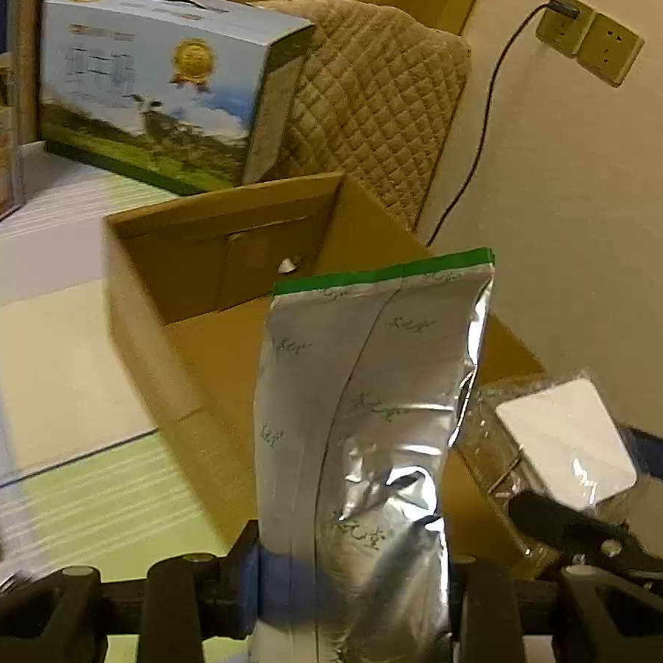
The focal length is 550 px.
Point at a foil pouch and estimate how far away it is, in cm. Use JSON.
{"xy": [369, 361], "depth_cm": 11.4}
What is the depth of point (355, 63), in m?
0.681
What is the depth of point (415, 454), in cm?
11.1
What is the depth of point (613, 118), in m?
0.638
